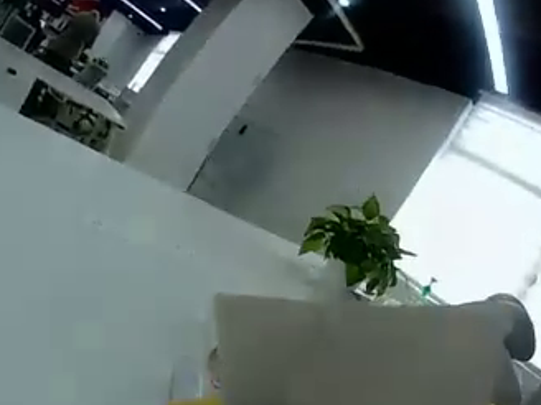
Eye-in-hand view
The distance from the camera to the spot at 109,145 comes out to 2.5 metres.
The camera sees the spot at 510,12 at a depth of 1.7 metres.
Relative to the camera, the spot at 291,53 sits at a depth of 4.1 metres.
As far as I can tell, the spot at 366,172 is 2.9 metres from the camera.
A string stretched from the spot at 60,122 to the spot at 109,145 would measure 2.1 metres.
